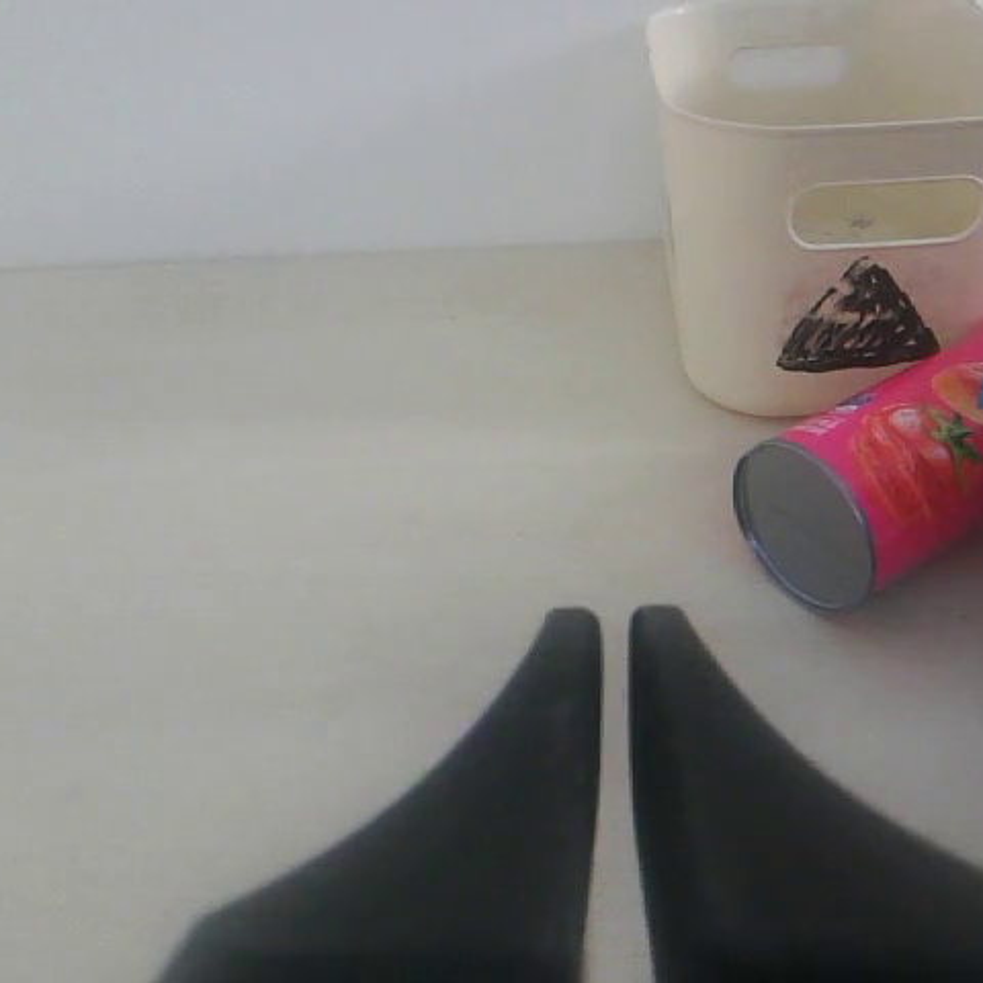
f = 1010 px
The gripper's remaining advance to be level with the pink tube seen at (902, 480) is 22.1 cm.
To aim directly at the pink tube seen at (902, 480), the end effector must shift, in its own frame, down.
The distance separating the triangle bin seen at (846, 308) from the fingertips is 35.3 cm.
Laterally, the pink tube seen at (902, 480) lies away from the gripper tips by 9.6 cm right.
